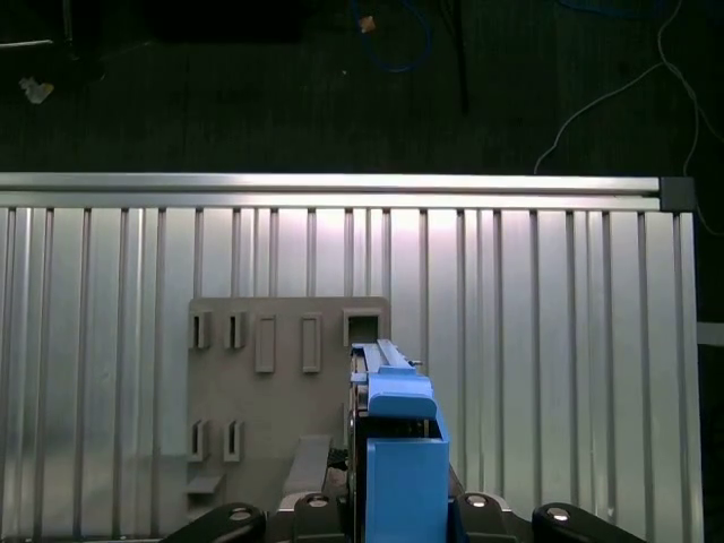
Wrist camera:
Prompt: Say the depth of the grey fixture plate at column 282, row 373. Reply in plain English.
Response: It's about 45.6 centimeters away.

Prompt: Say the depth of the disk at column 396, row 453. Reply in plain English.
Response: It's about 10.9 centimeters away.

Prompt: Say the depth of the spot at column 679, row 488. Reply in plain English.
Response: It's about 47.0 centimeters away.

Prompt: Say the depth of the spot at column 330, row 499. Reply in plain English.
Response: It's about 11.1 centimeters away.

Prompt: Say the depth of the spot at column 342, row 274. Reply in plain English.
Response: It's about 47.1 centimeters away.

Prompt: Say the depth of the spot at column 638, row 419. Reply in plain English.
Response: It's about 47.2 centimeters away.

